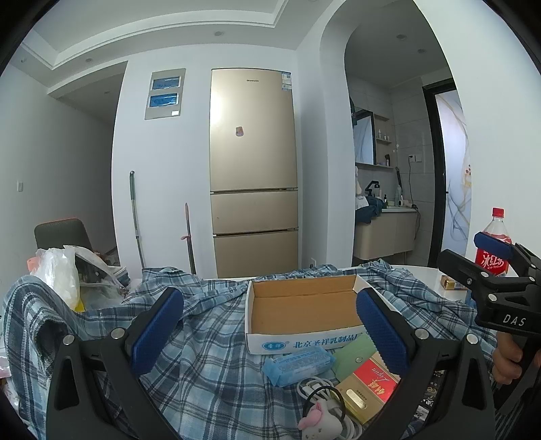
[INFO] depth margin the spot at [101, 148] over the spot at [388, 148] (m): 0.56
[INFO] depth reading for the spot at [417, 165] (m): 1.73
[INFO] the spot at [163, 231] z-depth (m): 1.57
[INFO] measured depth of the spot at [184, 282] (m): 0.47
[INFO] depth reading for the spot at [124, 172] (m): 1.40
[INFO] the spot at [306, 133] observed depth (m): 1.63
